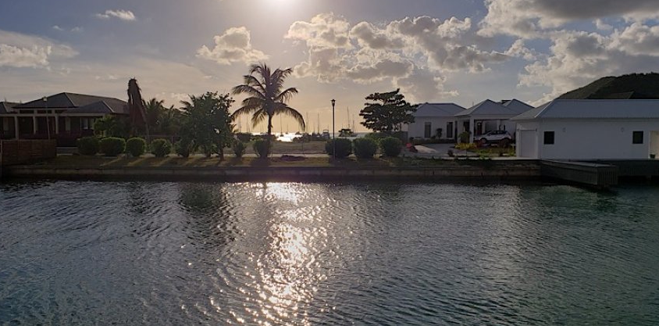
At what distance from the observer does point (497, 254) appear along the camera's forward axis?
39.3ft

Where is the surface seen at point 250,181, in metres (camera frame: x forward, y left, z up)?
(26.93, 4.42, -1.05)

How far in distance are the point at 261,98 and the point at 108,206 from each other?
640 inches

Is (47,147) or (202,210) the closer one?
(202,210)

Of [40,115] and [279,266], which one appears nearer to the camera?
[279,266]

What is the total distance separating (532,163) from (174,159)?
22312 mm

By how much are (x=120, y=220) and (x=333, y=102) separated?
1753 centimetres

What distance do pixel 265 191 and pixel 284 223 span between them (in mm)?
7765

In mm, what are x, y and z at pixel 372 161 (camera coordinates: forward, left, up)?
(30217, -2658, 96)

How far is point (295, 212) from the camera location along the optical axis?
1764cm

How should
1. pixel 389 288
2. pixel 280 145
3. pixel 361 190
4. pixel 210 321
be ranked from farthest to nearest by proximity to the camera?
pixel 280 145 > pixel 361 190 > pixel 389 288 > pixel 210 321

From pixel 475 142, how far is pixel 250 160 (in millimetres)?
20304

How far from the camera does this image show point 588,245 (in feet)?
42.3

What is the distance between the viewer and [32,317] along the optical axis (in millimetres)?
8214

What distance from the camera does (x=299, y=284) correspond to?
9.74 meters

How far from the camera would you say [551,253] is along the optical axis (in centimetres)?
1208

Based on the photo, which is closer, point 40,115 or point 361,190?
point 361,190

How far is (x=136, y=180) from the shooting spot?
89.0 ft

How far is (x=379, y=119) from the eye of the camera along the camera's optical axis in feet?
154

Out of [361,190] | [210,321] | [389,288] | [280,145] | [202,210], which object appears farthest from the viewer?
[280,145]

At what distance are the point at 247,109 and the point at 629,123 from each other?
24.0 metres

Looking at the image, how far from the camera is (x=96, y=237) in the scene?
13.8 m

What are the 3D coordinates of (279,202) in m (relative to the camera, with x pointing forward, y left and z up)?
(20.05, 2.06, -1.62)
